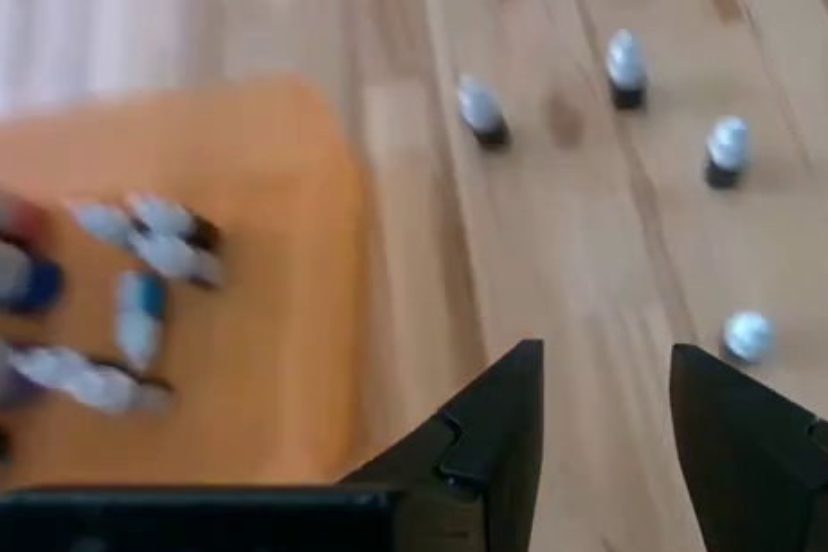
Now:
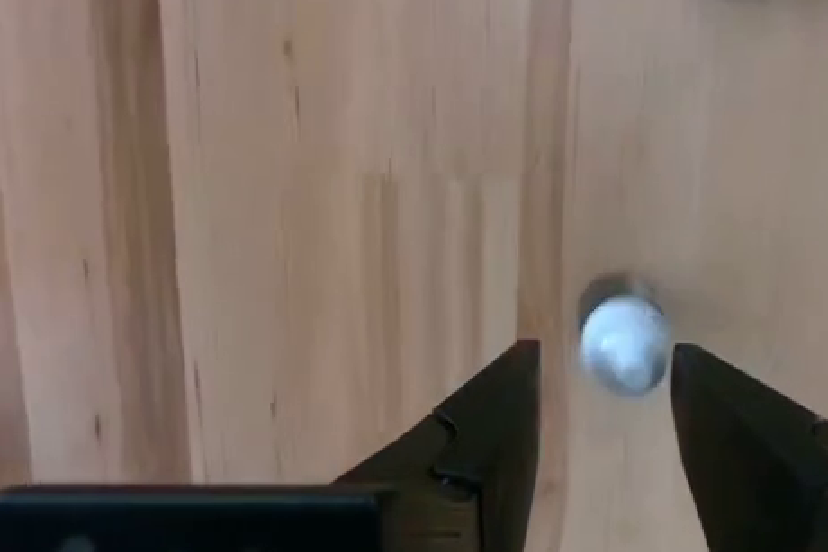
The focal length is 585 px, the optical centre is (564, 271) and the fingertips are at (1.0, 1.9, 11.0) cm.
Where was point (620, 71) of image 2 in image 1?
[691, 240]
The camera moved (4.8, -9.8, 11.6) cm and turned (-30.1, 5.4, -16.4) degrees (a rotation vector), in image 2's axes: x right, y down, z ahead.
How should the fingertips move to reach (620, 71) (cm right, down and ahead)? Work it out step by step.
Match in image 1: (691, 240)
Lens distortion: small
Without the rotation = (691, 240) rotated by (30.1, -5.4, 16.4) degrees = (703, -63)
Parallax in y = -63 − 71 = -134 px
Pixels from centre = -63 − 271 = -334 px
Depth = (focal length × move down − pixels from centre × move ahead) / parallax = (585 × (-9.8) − (-334) × 11.6) / (-134) = (-5733 − (-3874.4)) / (-134) = -1858.6 / (-134) = 13.9 cm
Right of the camera = (x − centre x) × depth / focal length = (620 − 564) × 13.9 / 585 = 1.3 cm
Down from the camera = (y − centre y) × depth / focal length = (71 − 271) × 13.9 / 585 = -4.8 cm
From the fingertips = (right, down, depth) − fingertips = (1.3, -4.8, 13.9) − (1.0, 1.9, 11.0) = (0.3, -6.7, 2.9) cm
Would the fingertips close on that exact spot? no
